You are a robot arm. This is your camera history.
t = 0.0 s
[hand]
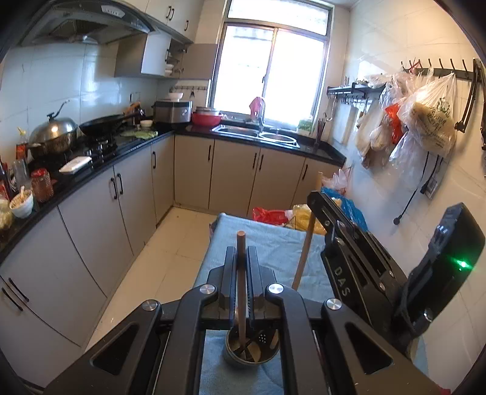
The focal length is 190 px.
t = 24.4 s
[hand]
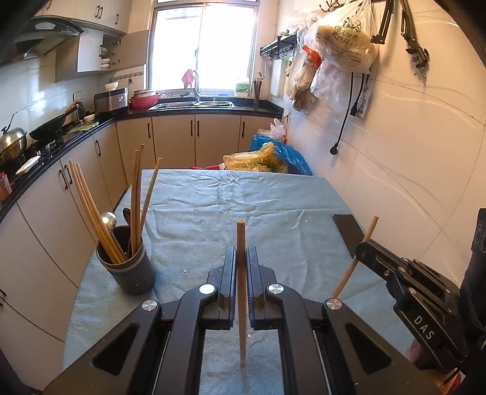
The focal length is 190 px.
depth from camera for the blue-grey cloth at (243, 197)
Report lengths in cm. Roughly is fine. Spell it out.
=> Fifty-three centimetres.
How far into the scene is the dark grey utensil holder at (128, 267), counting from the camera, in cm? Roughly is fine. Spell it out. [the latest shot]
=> Twenty-two centimetres.
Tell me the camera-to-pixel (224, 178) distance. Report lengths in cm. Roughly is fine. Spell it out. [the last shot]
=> Sixty-one centimetres.
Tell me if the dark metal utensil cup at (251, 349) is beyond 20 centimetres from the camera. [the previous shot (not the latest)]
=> Yes.
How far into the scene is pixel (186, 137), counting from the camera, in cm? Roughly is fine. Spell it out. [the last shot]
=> One hundred forty-five centimetres.
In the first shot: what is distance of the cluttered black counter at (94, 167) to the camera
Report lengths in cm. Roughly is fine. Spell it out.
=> Sixty-six centimetres.
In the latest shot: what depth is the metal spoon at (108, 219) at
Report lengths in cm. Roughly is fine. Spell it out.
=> Twenty-six centimetres.
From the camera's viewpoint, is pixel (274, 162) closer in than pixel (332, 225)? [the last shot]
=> No.
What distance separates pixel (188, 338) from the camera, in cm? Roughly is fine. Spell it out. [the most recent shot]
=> Five centimetres.
